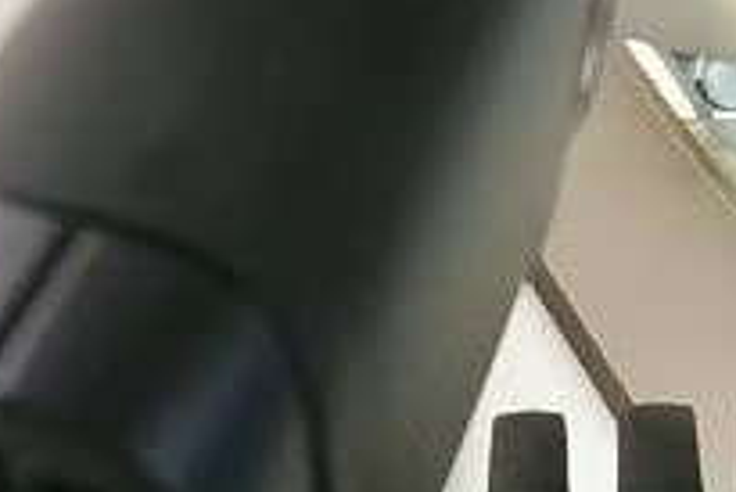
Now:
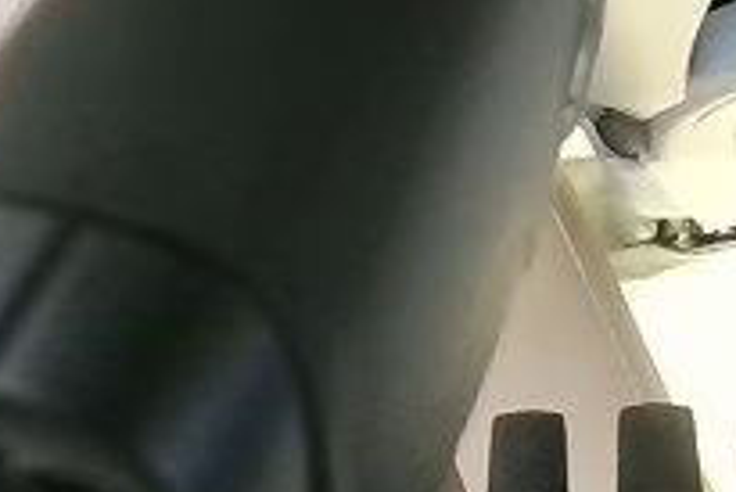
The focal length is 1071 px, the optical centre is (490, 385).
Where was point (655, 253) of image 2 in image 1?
out of view
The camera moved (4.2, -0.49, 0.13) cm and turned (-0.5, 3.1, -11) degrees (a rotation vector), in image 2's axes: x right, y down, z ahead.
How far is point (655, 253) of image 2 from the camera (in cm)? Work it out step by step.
Match in image 1: out of view, so can't triangulate
Estimated depth: about 56.0 cm
